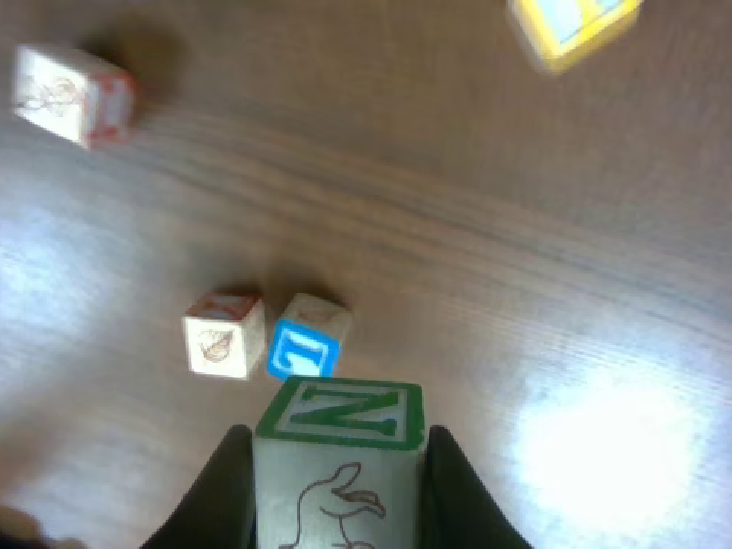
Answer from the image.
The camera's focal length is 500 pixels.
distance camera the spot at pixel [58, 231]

Approx. 10.0 in

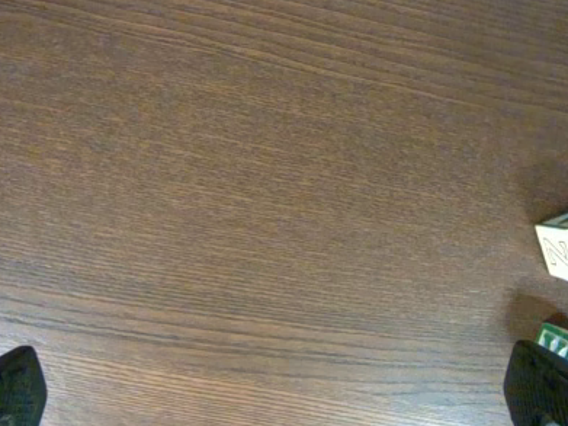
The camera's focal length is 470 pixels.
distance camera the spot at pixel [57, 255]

Approx. 10.2 in

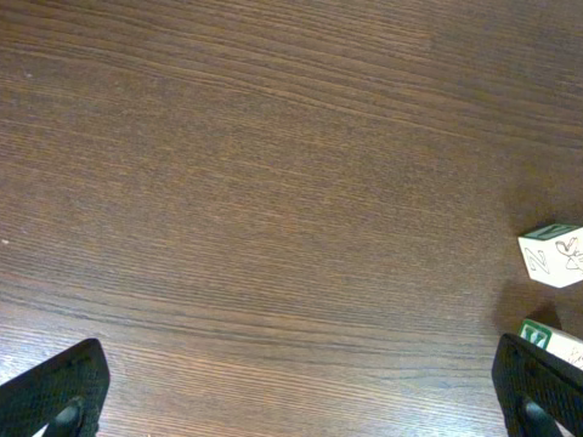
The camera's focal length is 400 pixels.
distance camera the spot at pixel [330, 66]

Approx. 10.2 in

